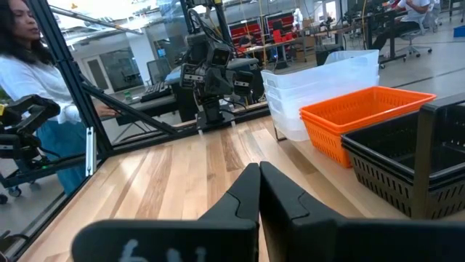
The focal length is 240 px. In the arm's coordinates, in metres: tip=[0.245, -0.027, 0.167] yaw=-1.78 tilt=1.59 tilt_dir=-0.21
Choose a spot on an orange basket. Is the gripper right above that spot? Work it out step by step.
Orange basket: at (367, 106)
Spot straight below the gripper: below the image
Offset right in the image ≈ 0.216 m
Offset up in the image ≈ 0.329 m
Image right, in the arm's axes = (cos(yaw), sin(yaw)) = (cos(-1.78), sin(-1.78)) = (-0.208, -0.978)
Image up, in the arm's axes = (-sin(yaw), cos(yaw)) = (0.978, -0.208)
Move = offset right × image right + offset up × image up = 0.216 × (-0.208, -0.978) + 0.329 × (0.978, -0.208) = (0.277, -0.280) m
Target = tip + move = (0.245, -0.027) + (0.277, -0.280) = (0.522, -0.307) m
Length of the move = √(0.277² + (-0.280)²) = 0.394 m
Lined up (within 0.02 m)? 0.394 ≥ 0.02, so no
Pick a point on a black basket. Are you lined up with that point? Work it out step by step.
Black basket: at (405, 151)
Spot straight below the gripper: below the image
Offset right in the image ≈ 0.223 m
Offset up in the image ≈ 0.233 m
Image right, in the arm's axes = (cos(yaw), sin(yaw)) = (cos(-1.78), sin(-1.78)) = (-0.208, -0.978)
Image up, in the arm's axes = (-sin(yaw), cos(yaw)) = (0.978, -0.208)
Move = offset right × image right + offset up × image up = 0.223 × (-0.208, -0.978) + 0.233 × (0.978, -0.208) = (0.181, -0.267) m
Target = tip + move = (0.245, -0.027) + (0.181, -0.267) = (0.426, -0.294) m
Length of the move = √(0.181² + (-0.267)²) = 0.323 m
Lined up (within 0.02 m)? 0.323 ≥ 0.02, so no
